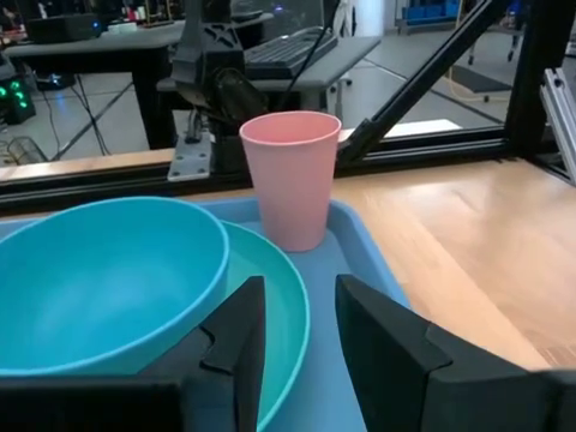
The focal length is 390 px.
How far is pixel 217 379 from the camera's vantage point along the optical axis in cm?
5.3

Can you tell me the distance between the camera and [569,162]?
43.4cm

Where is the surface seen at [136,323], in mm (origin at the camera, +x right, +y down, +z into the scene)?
(-104, 73, 256)

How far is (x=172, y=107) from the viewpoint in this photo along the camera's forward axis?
0.813 meters

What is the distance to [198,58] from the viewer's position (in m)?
0.400

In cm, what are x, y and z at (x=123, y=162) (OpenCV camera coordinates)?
(-24.5, -7.9, 55.8)

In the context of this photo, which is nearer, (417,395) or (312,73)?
(417,395)

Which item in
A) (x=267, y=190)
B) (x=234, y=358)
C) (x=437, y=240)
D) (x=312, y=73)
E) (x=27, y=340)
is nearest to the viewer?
(x=234, y=358)

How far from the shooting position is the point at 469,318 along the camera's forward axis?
27.3 centimetres

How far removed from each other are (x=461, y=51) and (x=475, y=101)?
3.360m

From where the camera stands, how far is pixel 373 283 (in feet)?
0.937

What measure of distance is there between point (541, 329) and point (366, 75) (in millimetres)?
3925

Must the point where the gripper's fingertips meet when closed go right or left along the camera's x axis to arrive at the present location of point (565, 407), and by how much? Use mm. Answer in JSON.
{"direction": "right", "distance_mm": 24}

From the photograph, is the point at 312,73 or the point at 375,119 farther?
the point at 312,73

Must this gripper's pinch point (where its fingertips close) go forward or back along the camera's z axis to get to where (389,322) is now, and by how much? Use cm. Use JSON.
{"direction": "back", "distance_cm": 3.3}

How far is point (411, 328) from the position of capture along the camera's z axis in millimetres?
74

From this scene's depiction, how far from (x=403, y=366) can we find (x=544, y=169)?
19.28 inches

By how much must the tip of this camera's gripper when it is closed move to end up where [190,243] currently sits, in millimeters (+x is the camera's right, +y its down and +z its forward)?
(-67, -2, 143)

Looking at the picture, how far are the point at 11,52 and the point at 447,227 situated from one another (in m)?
0.982

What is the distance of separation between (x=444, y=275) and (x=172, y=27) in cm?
87.0

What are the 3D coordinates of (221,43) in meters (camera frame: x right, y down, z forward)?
(-0.072, -0.184, 0.413)

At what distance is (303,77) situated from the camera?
67.8cm

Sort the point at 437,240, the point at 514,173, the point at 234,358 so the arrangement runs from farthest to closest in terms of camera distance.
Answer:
1. the point at 514,173
2. the point at 437,240
3. the point at 234,358

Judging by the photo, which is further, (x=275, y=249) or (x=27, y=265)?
(x=275, y=249)

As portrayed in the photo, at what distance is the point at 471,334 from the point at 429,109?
328.2cm

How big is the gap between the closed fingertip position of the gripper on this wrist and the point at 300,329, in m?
0.128

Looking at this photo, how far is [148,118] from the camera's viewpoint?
0.855 metres
